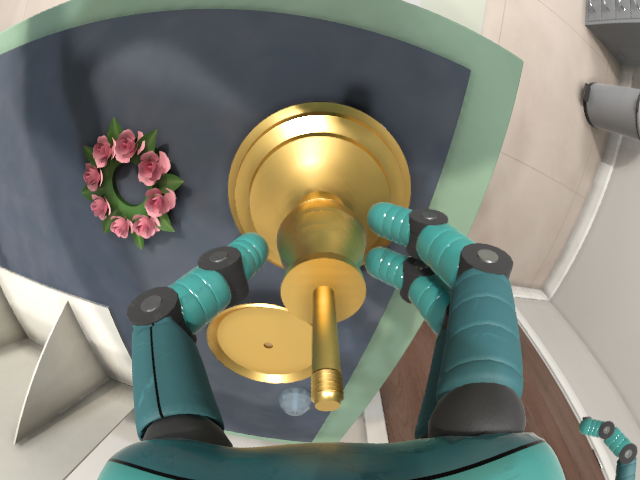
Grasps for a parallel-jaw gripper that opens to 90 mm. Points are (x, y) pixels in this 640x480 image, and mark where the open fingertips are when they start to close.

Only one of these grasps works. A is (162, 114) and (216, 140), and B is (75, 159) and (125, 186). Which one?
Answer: B

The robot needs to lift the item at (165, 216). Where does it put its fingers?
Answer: [[103, 118], [124, 174]]

